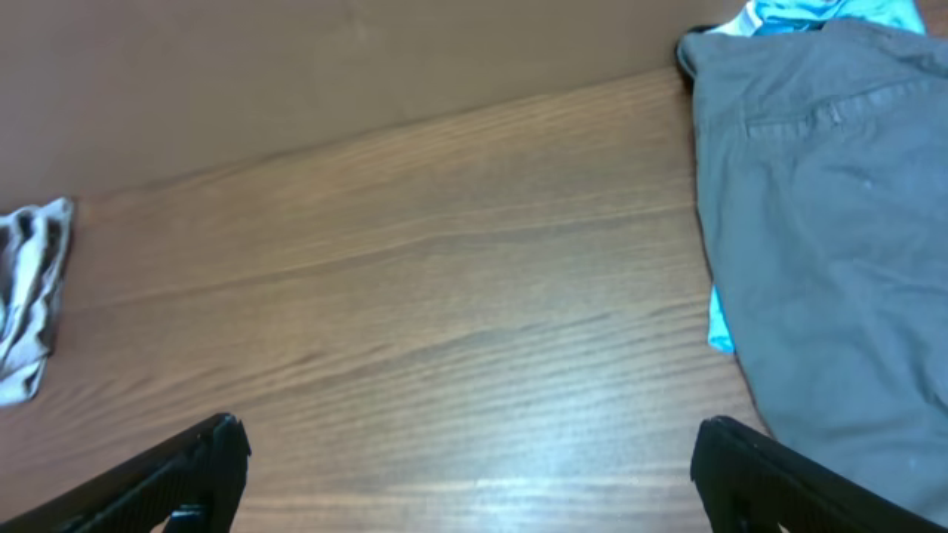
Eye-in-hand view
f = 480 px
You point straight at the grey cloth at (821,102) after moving 27.6 centimeters to the right and 3.1 centimeters up.
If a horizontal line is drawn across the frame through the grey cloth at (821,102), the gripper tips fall below it.
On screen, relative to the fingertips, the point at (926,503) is lower.
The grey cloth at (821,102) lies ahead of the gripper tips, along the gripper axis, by 32.5 centimeters.
